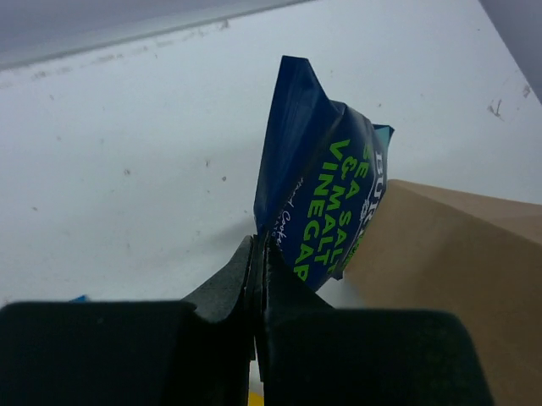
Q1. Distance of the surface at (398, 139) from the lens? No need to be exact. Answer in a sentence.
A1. The distance between the camera and the surface at (398, 139) comes out to 460 mm.

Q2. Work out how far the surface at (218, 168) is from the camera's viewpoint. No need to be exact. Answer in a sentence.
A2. From the lens, the surface at (218, 168) is about 393 mm away.

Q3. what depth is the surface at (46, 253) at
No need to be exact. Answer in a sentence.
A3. The camera sees the surface at (46, 253) at a depth of 332 mm.

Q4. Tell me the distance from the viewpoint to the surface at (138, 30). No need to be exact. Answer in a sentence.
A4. From the lens, the surface at (138, 30) is about 413 mm away.

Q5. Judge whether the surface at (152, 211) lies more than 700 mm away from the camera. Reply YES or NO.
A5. NO.

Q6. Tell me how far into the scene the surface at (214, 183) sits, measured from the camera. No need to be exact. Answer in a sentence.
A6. The range from the camera to the surface at (214, 183) is 388 mm.

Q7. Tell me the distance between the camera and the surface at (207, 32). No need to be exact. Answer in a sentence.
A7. The camera sees the surface at (207, 32) at a depth of 433 mm.

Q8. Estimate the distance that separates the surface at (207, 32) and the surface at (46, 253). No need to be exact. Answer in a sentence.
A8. distance from the surface at (207, 32) to the surface at (46, 253) is roughly 328 mm

